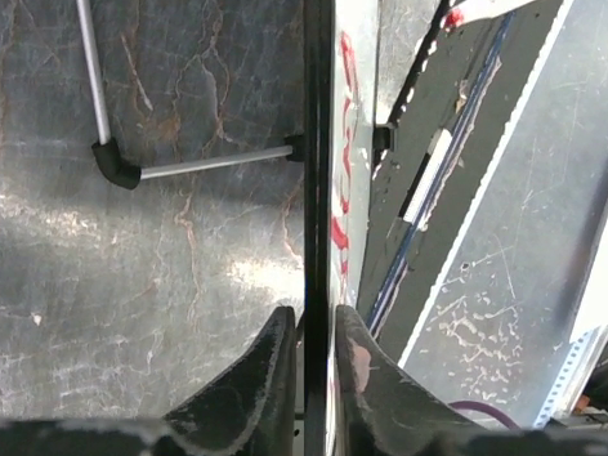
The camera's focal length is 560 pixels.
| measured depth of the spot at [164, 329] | 299 millimetres |
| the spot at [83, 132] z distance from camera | 242 millimetres |
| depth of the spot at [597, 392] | 918 millimetres |
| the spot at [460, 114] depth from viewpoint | 396 millimetres |
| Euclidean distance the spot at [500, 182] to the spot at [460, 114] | 90 millimetres |
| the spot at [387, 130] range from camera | 351 millimetres |
